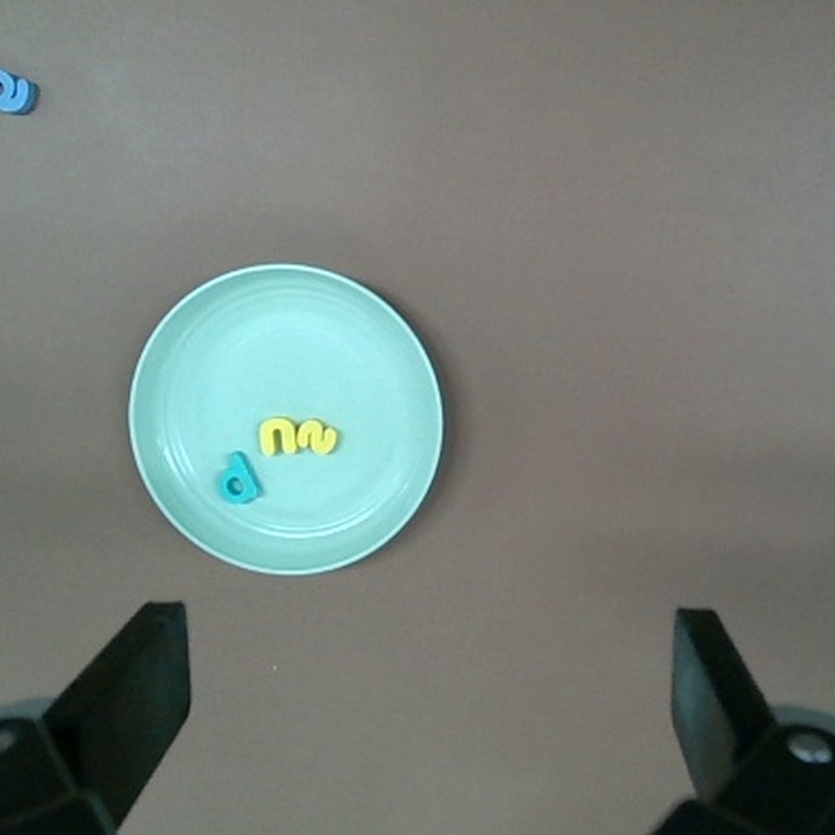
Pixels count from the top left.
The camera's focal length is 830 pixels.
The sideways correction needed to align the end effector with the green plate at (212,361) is 0.167 metres left.
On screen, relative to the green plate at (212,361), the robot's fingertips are lower.
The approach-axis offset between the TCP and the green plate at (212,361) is 0.375 metres.
